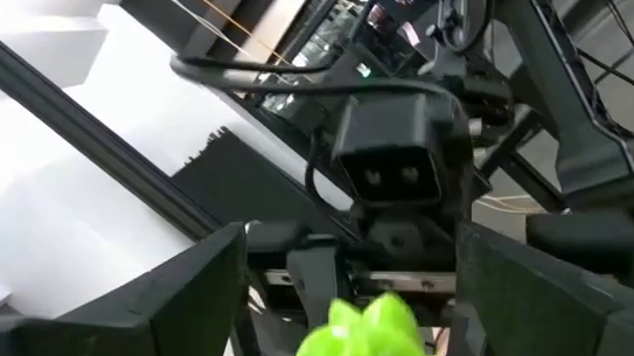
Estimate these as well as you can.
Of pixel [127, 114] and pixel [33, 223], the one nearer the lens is pixel [33, 223].
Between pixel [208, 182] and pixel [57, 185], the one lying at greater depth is pixel [208, 182].
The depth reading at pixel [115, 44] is 11 feet.
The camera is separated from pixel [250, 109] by 12 feet.
